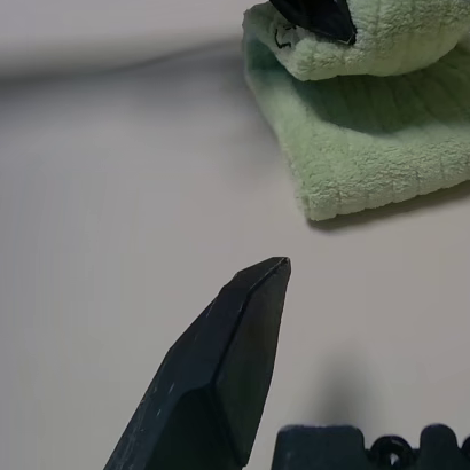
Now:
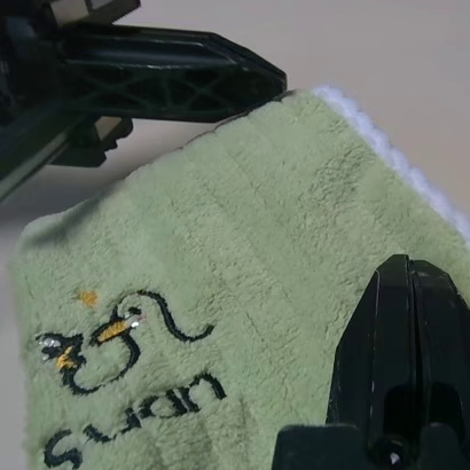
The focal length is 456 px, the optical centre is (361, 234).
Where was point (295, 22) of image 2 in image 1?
out of view
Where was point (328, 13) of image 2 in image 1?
out of view
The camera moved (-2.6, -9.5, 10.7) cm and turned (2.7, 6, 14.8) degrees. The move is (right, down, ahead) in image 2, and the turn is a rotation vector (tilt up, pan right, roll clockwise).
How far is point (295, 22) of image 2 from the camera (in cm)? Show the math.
Same point in image 1: out of view, so can't triangulate
Estimated depth ≈ 35.2 cm
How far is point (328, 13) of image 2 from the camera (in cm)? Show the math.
Same point in image 1: out of view, so can't triangulate
Estimated depth ≈ 36.1 cm
